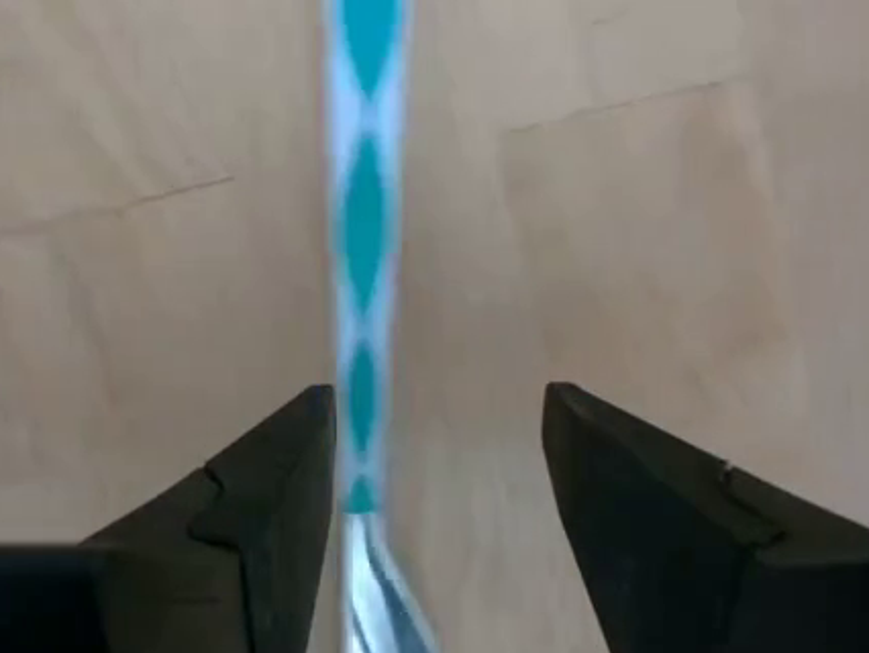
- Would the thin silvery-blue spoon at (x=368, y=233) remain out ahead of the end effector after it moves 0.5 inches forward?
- Yes
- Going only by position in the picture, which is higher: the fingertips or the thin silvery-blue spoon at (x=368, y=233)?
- The thin silvery-blue spoon at (x=368, y=233)
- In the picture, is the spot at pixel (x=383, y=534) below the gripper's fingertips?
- Yes
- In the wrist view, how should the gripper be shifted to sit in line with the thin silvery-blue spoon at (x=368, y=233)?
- 0.4 inches to the left; 0.9 inches up
